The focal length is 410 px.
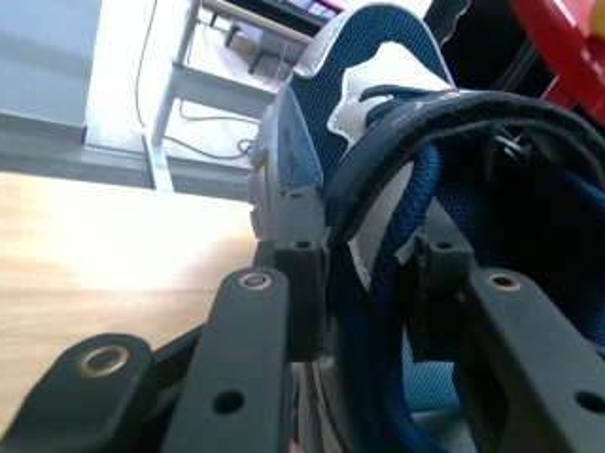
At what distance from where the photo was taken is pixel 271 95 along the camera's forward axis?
1.895 metres

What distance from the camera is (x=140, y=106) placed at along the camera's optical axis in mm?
1877

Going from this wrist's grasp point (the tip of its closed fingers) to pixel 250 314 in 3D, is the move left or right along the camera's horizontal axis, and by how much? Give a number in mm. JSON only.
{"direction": "left", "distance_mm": 26}

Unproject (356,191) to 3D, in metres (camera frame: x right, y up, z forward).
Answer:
(0.012, 0.008, 0.092)

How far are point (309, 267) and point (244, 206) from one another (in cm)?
48.1

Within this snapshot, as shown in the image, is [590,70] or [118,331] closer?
[590,70]

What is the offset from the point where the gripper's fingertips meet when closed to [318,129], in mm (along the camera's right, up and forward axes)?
(-12, 35, 31)

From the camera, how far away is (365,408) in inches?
3.49

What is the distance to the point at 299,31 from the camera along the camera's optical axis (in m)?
1.087

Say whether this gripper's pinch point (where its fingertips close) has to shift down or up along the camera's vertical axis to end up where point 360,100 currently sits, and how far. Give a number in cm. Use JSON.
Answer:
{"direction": "up", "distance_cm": 4.4}

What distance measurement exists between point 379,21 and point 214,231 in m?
0.358

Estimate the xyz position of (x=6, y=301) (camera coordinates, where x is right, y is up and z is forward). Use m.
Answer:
(-0.220, -0.056, 0.320)

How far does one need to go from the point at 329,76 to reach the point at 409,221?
0.088 meters

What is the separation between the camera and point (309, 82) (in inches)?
6.25

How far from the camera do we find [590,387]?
0.050m

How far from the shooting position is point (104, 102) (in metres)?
1.961

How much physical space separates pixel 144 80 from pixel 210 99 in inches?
12.24

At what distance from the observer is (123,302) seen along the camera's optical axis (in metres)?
0.360

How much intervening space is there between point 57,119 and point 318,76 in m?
1.689

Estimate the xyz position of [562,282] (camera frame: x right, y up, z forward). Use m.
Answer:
(0.070, -0.015, 0.105)

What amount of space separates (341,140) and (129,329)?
28.5cm

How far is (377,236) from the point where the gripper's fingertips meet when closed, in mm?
18

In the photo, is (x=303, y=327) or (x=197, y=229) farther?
(x=197, y=229)

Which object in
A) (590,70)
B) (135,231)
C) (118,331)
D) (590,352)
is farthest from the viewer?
(135,231)

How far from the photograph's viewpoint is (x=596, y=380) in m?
0.051

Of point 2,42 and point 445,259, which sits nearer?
point 445,259

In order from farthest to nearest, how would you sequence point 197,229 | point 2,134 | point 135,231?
point 2,134 → point 197,229 → point 135,231
